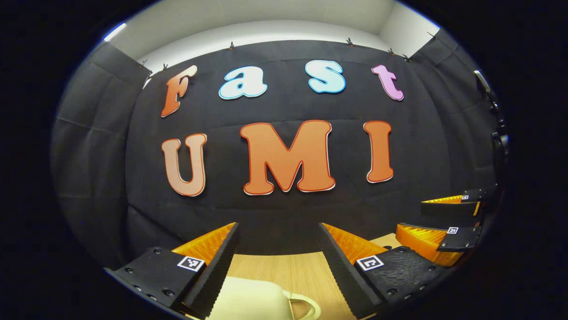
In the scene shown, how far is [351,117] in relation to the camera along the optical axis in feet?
1.934

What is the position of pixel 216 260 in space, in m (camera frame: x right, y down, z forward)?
(-0.044, 0.076, 0.074)

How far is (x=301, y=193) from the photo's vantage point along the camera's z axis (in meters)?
0.601

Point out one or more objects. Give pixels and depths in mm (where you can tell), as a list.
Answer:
- looped handle (316, 310)
- light wooden desk (297, 271): 542 mm

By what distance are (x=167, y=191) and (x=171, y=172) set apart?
0.420 feet

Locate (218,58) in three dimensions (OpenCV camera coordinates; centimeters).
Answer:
(-36.1, -64.6, 62.0)

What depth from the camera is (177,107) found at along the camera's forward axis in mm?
636

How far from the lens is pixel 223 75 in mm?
621

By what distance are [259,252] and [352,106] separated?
0.880 meters

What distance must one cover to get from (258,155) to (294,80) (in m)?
0.415

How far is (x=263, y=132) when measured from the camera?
599 millimetres

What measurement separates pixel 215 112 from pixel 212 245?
663mm

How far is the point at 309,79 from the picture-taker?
0.601m

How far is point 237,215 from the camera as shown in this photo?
612 millimetres

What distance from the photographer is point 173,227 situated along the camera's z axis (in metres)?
0.635
